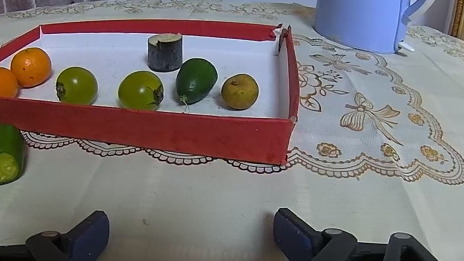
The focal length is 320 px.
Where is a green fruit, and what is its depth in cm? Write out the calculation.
Pixel: (198, 76)
Opposite edges: (179, 71), (209, 91)
Size in pixels = √((209 - 179)² + (91 - 71)²) = 36 px
Physical size ≈ 2.9 cm
Distance from the camera = focal length · physical size / size in pixels = 320 · 2.9 / 36 = 25.8 cm
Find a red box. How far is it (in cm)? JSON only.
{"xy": [233, 135], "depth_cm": 18.8}
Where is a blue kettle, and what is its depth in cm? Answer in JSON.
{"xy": [364, 9], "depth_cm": 36.6}
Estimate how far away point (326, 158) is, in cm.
20.3
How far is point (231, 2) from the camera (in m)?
0.58
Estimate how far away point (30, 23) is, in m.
0.52
